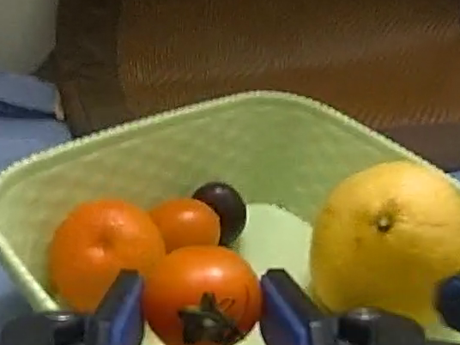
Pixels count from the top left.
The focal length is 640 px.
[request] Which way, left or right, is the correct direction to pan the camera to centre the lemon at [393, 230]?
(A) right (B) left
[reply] (A) right
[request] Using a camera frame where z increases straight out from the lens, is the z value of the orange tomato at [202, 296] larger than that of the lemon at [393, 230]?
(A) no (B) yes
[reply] (A) no
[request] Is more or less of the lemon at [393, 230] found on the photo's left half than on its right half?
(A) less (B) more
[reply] (A) less
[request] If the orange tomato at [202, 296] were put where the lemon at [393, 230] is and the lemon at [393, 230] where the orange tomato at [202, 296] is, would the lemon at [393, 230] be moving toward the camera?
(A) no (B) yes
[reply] (B) yes
